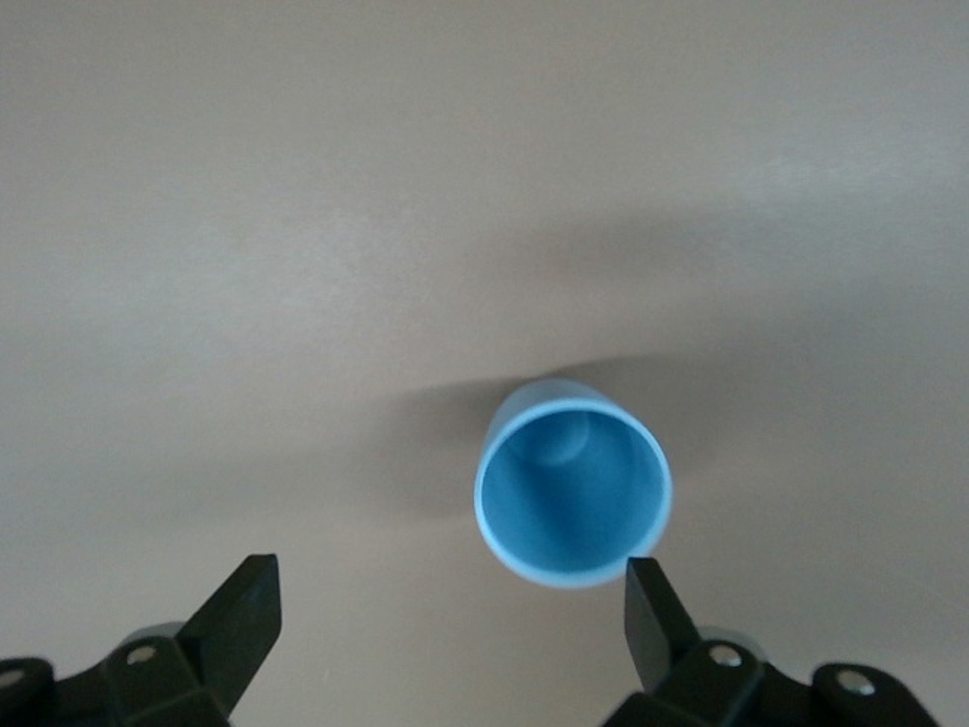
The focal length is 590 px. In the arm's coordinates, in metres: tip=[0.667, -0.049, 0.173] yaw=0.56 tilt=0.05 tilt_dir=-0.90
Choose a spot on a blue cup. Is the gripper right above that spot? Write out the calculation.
Blue cup: at (573, 488)
Spot straight below the gripper: (469, 439)
Offset right in the image ≈ 0.055 m
Offset up in the image ≈ -0.020 m
Image right, in the arm's axes = (cos(yaw), sin(yaw)) = (cos(0.56), sin(0.56)) = (0.847, 0.531)
Image up, in the arm's axes = (-sin(yaw), cos(yaw)) = (-0.531, 0.847)
Move = offset right × image right + offset up × image up = 0.055 × (0.847, 0.531) + (-0.020) × (-0.531, 0.847) = (0.057, 0.012) m
Target = tip + move = (0.667, -0.049) + (0.057, 0.012) = (0.724, -0.037) m
Length of the move = √(0.057² + 0.012²) = 0.058 m
Lined up (within 0.02 m)? 0.058 ≥ 0.02, so no
